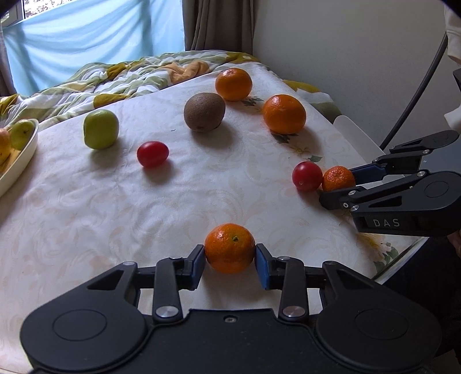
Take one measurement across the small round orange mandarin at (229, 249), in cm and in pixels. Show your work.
Actual span ≈ 3.5 cm
Opposite edges: (229, 223), (229, 274)
Span in the image = 274 - 223 = 51 px
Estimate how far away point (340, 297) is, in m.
0.064
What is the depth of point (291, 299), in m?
0.068
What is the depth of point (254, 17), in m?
0.966
